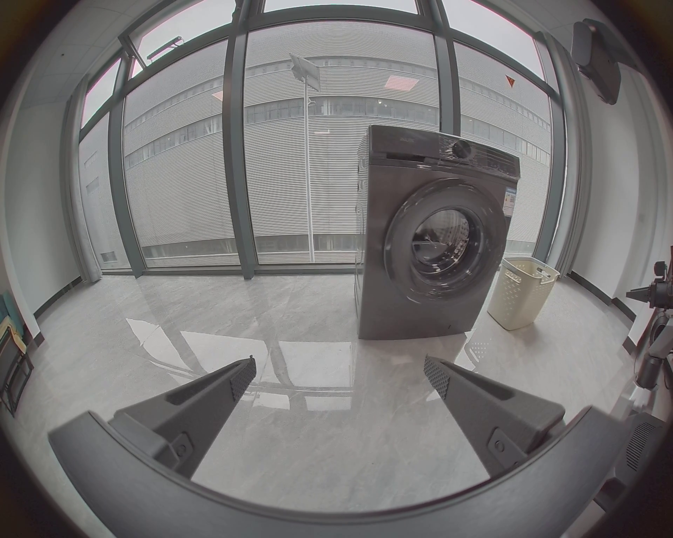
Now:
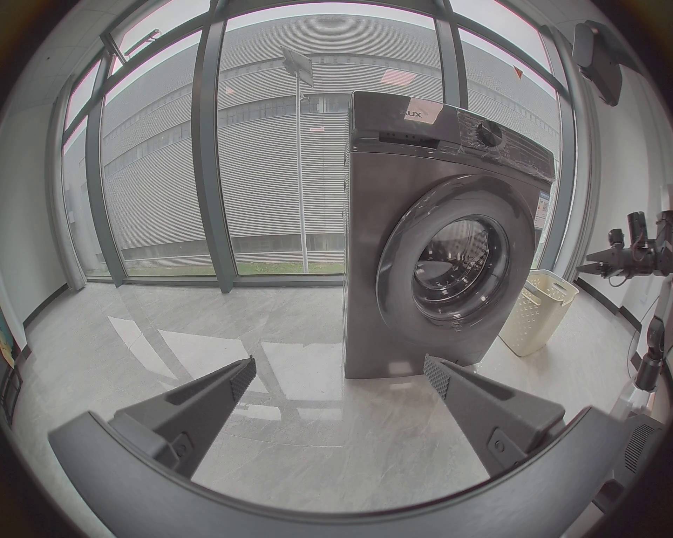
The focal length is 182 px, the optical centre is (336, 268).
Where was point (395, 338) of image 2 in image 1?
[398, 301]
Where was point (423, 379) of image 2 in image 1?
[422, 343]
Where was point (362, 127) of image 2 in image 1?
[376, 150]
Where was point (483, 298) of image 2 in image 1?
[467, 272]
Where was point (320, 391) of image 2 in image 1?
[338, 350]
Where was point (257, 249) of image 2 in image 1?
[277, 241]
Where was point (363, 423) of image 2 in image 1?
[374, 374]
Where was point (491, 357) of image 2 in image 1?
[481, 329]
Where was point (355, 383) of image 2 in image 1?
[367, 344]
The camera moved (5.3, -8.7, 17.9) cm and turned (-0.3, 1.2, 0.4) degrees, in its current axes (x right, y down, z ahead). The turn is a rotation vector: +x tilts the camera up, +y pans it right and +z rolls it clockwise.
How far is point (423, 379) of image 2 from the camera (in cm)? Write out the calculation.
Match in image 1: (422, 343)
Lens distortion: too large to triangulate
Depth: about 59.7 cm
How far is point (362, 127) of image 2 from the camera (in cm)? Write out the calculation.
Match in image 1: (376, 150)
Lens distortion: too large to triangulate
Depth: about 26.6 cm
